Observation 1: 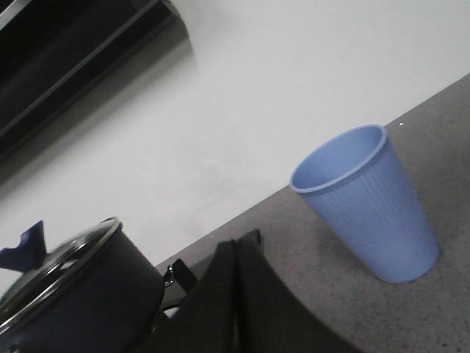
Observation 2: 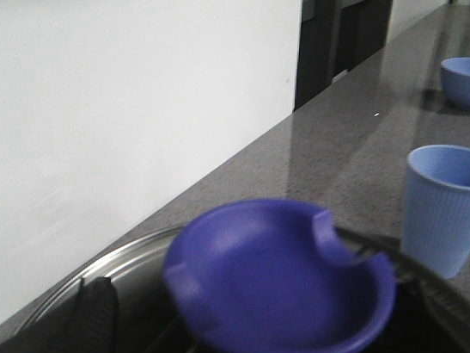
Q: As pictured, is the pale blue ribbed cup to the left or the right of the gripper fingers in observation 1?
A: right
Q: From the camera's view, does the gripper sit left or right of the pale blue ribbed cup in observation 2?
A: left
